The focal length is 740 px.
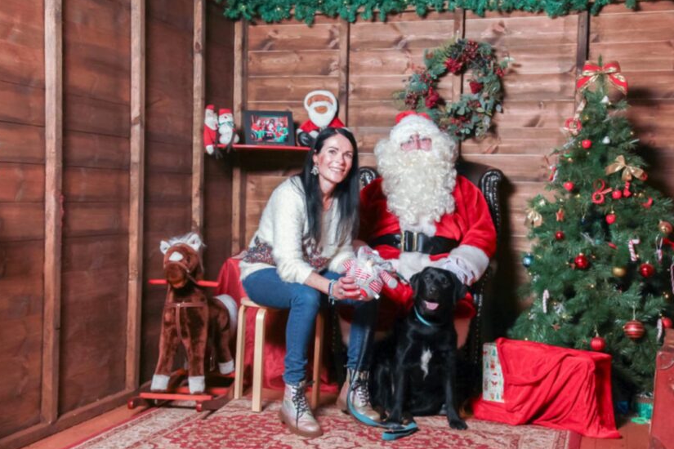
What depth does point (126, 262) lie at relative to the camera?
139 inches

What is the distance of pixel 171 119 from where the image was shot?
390 cm

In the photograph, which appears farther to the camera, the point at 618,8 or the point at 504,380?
the point at 618,8

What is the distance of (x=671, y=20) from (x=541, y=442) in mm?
2491

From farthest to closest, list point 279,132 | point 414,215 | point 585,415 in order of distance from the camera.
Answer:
point 279,132 → point 414,215 → point 585,415

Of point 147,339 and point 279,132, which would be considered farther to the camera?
point 279,132

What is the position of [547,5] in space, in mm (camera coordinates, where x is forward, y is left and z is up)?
(4162, -1189, 1237)

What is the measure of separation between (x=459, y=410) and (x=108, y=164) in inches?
77.6

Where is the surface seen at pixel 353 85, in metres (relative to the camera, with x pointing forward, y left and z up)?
(4.58, -0.10, 0.86)

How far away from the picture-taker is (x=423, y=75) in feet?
14.3

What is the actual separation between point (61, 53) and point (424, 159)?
180cm

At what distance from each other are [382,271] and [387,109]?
66.3 inches

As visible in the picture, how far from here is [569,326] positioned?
3.54 meters

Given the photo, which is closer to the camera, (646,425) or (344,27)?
(646,425)

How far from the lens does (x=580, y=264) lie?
11.4 feet

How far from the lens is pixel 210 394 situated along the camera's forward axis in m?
3.47

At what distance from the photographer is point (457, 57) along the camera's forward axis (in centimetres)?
427

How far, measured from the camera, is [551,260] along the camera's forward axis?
11.9 ft

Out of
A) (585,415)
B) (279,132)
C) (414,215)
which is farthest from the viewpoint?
(279,132)

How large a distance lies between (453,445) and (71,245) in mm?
1802

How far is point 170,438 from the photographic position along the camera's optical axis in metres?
2.96

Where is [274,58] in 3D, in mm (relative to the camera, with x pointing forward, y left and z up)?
(4707, 401, 1059)

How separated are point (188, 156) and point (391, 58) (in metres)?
1.38
